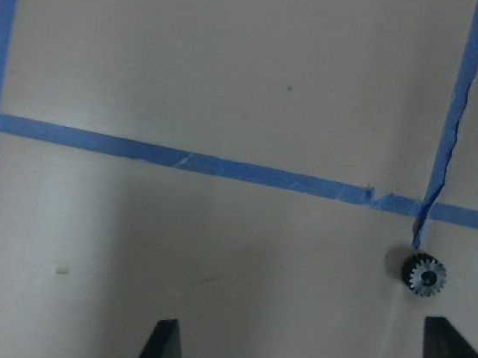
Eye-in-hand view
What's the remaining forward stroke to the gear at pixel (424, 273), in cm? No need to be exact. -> 6 centimeters
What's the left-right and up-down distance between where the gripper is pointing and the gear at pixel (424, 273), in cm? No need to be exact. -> 7 centimeters to the right, 0 centimeters up
